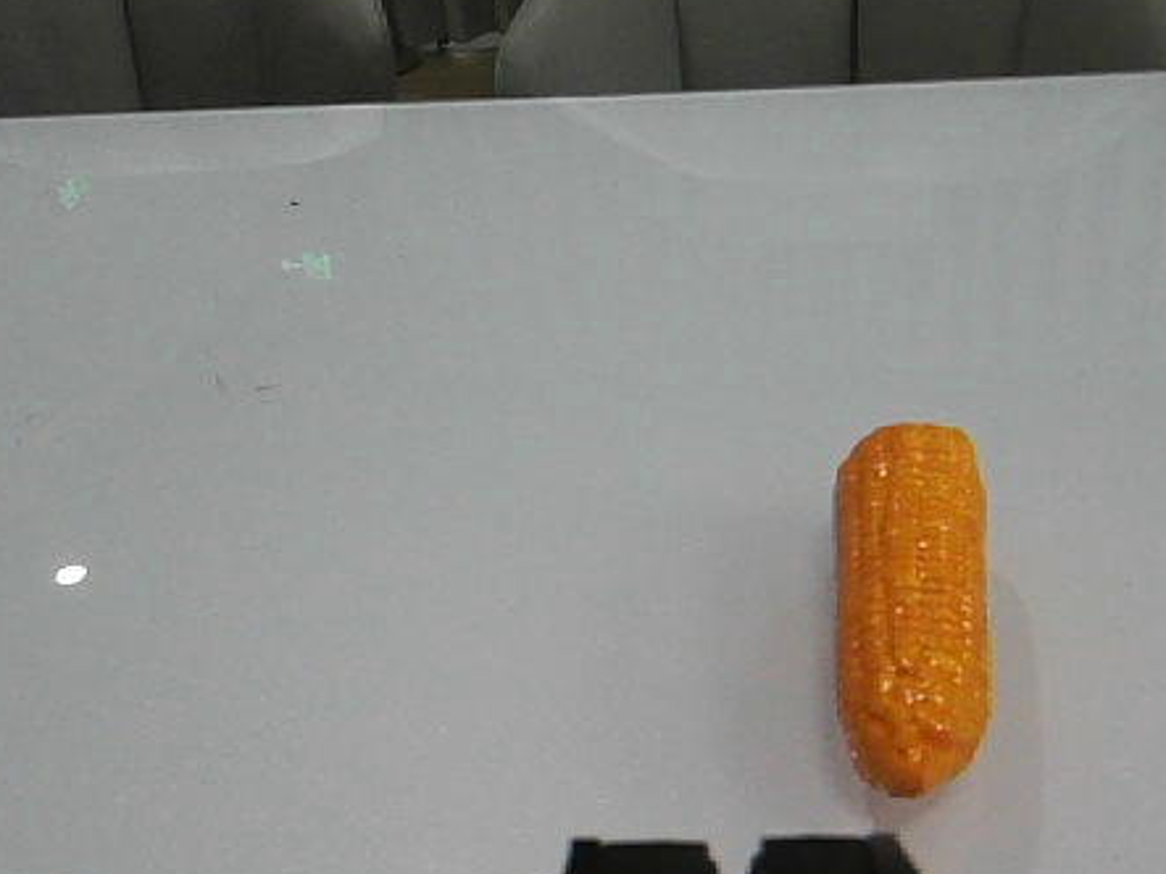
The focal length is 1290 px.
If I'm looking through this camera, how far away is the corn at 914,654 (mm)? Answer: about 313 mm
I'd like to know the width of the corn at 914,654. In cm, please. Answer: about 3.8 cm
